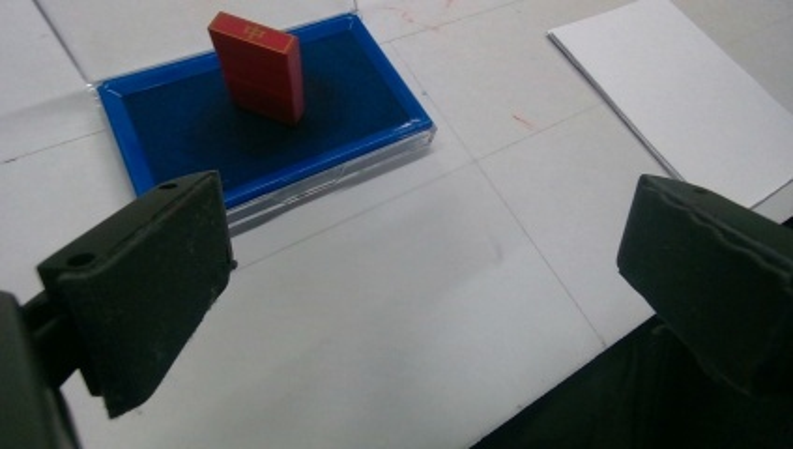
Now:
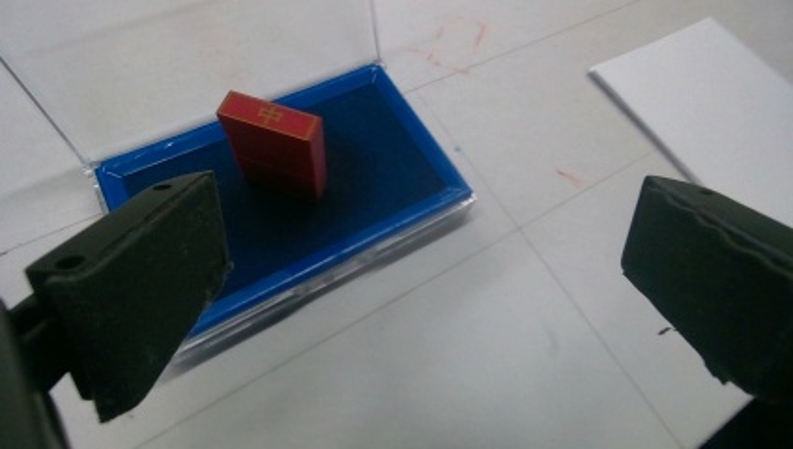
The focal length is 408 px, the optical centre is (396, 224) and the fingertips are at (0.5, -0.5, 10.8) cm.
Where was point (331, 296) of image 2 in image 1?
[303, 208]
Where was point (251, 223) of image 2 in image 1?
[235, 139]
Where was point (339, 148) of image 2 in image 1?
[317, 82]
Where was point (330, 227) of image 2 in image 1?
[304, 146]
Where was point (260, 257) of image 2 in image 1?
[242, 166]
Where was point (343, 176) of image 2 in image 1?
[319, 106]
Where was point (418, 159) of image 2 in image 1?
[386, 95]
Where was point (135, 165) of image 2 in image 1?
[135, 86]
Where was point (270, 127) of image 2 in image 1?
[253, 41]
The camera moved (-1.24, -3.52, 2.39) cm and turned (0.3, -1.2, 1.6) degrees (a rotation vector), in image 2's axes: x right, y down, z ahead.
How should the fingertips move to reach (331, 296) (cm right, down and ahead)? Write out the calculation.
Match in image 1: (303, 208)
Lens distortion: small
With the camera's turn undone = (303, 208) rotated by (-0.3, 1.2, -1.6) degrees = (312, 213)
Disparity in y = 213 - 296 = -83 px
Pixels from centre = 213 - 224 = -11 px
Depth = (focal length · move down - pixels from centre · move ahead) / disparity = (408 · (-3.52) - (-11) · 2.39) / (-83) = (-1436.16 - (-26.29)) / (-83) = -1409.87 / (-83) = 17.0 cm
Right of the camera = (x - centre x) · depth / focal length = (331 - 396) · 17.0 / 408 = -2.7 cm
Down from the camera = (y - centre y) · depth / focal length = (296 - 224) · 17.0 / 408 = 3.0 cm
Offset = (right, down, depth) - fingertips = (-2.7, 3.0, 17.0) - (0.5, -0.5, 10.8) = (-3.2, 3.5, 6.2) cm
Would closing now pinch that exact spot? no
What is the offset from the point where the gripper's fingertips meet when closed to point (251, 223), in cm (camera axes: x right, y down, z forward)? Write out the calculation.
Match in image 1: (235, 139)
Lens distortion: small
With the camera's turn undone = (235, 139) rotated by (-0.3, 1.2, -1.6) degrees = (243, 146)
Disparity in y = 146 - 223 = -77 px
Pixels from centre = 146 - 224 = -78 px
Depth = (focal length · move down - pixels from centre · move ahead) / disparity = (408 · (-3.52) - (-78) · 2.39) / (-77) = (-1436.16 - (-186.42)) / (-77) = -1249.74 / (-77) = 16.2 cm
Right of the camera = (x - centre x) · depth / focal length = (251 - 396) · 16.2 / 408 = -5.8 cm
Down from the camera = (y - centre y) · depth / focal length = (223 - 224) · 16.2 / 408 = 0.0 cm
Offset = (right, down, depth) - fingertips = (-5.8, 0.0, 16.2) - (0.5, -0.5, 10.8) = (-6.3, 0.5, 5.4) cm
Would closing now pinch that exact spot? no
